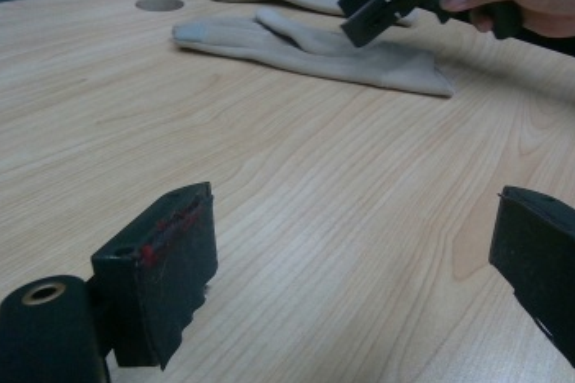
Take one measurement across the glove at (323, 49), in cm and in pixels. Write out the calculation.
Physical span ~ 22.4 cm
Endpoints: (193, 21), (443, 75)
Span in pixels = sqrt((443 - 193)**2 + (75 - 21)**2) = 256 px
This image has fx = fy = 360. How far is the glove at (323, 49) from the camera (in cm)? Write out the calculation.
Depth = focal length * physical span / span in pixels = 360 * 22.4 / 256 = 31.5 cm
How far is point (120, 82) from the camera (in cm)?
26.1
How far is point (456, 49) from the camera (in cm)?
36.7
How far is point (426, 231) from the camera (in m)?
0.185
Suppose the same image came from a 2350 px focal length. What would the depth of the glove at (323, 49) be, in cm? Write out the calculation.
Depth = focal length * physical span / span in pixels = 2350 * 22.4 / 256 = 205.6 cm
